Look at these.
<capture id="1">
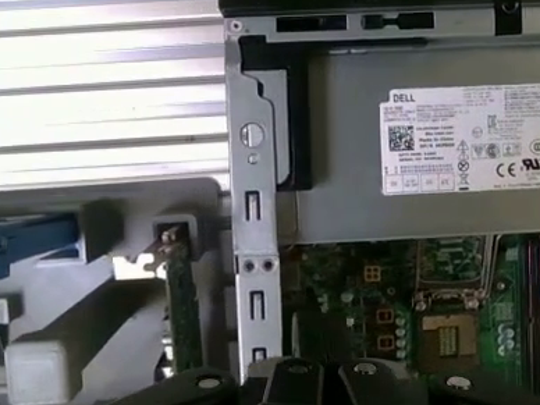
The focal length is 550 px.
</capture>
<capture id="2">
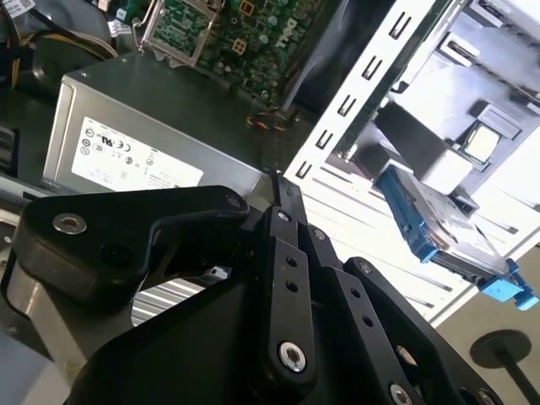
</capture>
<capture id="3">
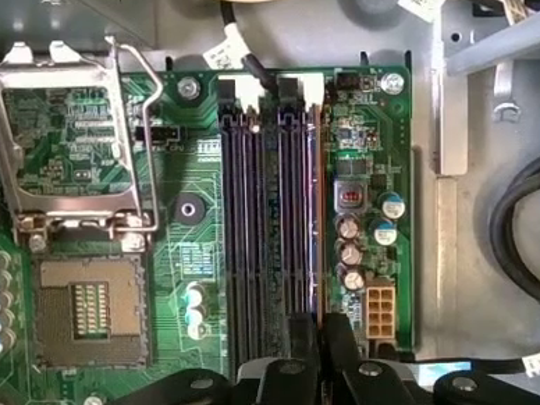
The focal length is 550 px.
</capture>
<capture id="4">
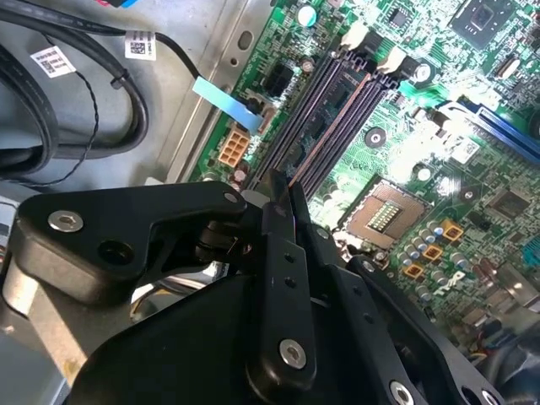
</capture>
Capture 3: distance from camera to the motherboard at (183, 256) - 8 inches
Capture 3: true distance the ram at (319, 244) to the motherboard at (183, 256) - 2 inches
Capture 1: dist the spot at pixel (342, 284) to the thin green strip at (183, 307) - 4 inches
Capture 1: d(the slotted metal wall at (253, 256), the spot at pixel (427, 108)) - 4 inches
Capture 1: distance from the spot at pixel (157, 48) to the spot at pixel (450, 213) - 9 inches
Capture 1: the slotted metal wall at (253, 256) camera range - 8 inches
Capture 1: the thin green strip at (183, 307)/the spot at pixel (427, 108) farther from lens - the thin green strip at (183, 307)
